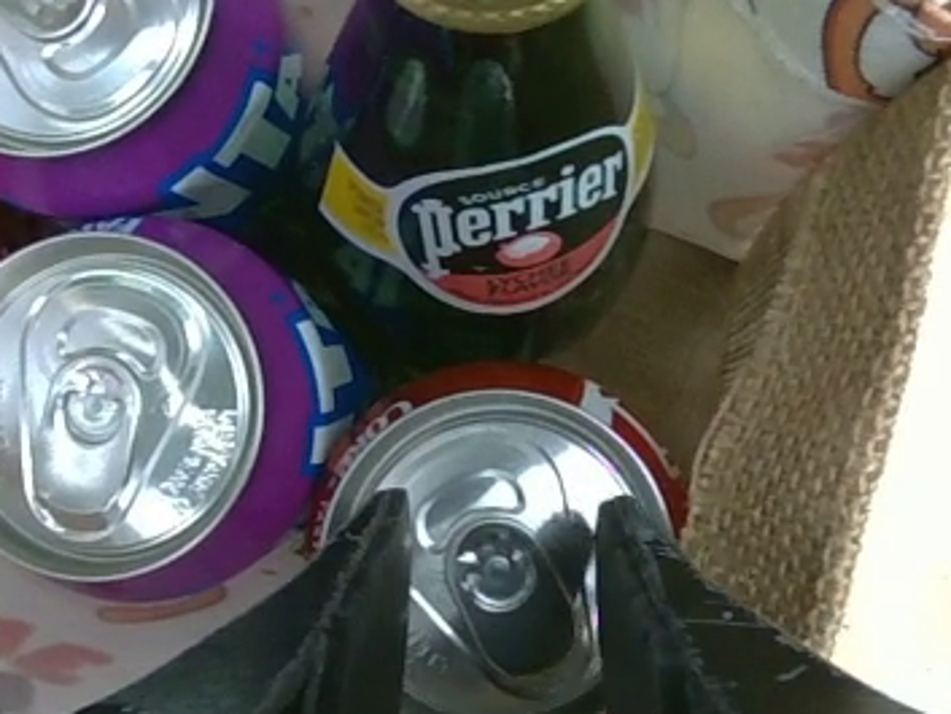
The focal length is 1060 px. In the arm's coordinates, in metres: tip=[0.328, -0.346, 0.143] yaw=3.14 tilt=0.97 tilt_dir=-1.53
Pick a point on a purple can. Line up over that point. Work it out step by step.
Purple can: at (92, 52)
Where the gripper would land: (505, 524)
Error right in the image ≈ -0.065 m
Error up in the image ≈ 0.073 m
Image right, in the arm's axes = (cos(yaw), sin(yaw)) = (cos(3.14), sin(3.14)) = (-1.000, 0.002)
Image up, in the arm's axes = (-sin(yaw), cos(yaw)) = (-0.002, -1.000)
Move = error right × image right + error up × image up = -0.065 × (-1.000, 0.002) + 0.073 × (-0.002, -1.000) = (0.065, -0.073) m
Target = tip + move = (0.328, -0.346) + (0.065, -0.073) = (0.393, -0.419) m
Distance to move = √(0.065² + (-0.073)²) = 0.098 m
Lined up before moving (within 0.02 m)? 0.098 ≥ 0.02, so no
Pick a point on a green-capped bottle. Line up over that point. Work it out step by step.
Green-capped bottle: at (480, 133)
Where the gripper would land: (505, 524)
Error right in the image ≈ -0.001 m
Error up in the image ≈ 0.047 m
Image right, in the arm's axes = (cos(yaw), sin(yaw)) = (cos(3.14), sin(3.14)) = (-1.000, 0.002)
Image up, in the arm's axes = (-sin(yaw), cos(yaw)) = (-0.002, -1.000)
Move = error right × image right + error up × image up = -0.001 × (-1.000, 0.002) + 0.047 × (-0.002, -1.000) = (0.001, -0.047) m
Target = tip + move = (0.328, -0.346) + (0.001, -0.047) = (0.329, -0.393) m
Distance to move = √(0.001² + (-0.047)²) = 0.047 m
Lined up before moving (within 0.02 m)? 0.047 ≥ 0.02, so no
